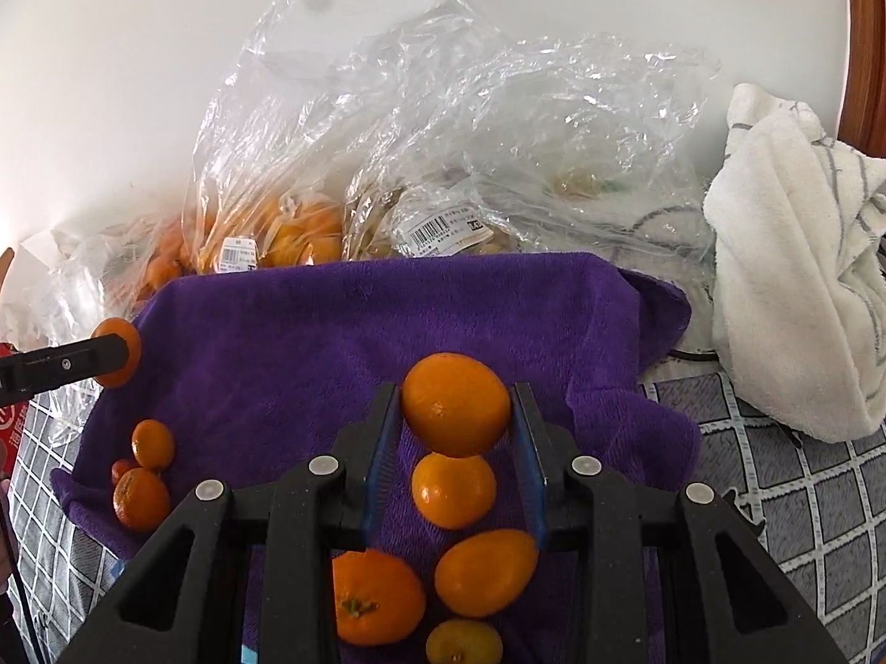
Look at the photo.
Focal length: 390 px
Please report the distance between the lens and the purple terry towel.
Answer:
0.222 m
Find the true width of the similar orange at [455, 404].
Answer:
0.033 m
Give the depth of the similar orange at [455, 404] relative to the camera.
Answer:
0.104 m
